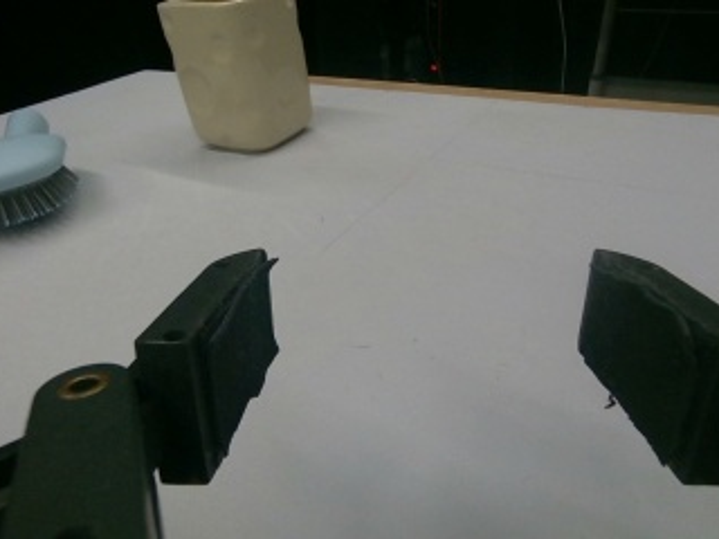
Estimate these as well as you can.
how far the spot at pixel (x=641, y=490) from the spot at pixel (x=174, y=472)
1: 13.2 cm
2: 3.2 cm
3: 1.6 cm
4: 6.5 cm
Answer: 1
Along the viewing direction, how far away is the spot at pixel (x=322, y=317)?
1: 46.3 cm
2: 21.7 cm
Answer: 2
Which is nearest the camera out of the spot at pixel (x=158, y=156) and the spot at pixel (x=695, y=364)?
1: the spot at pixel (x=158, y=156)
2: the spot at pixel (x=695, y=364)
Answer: 2
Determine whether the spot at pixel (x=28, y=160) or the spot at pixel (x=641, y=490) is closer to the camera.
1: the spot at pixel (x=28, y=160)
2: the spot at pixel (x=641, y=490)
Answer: 2
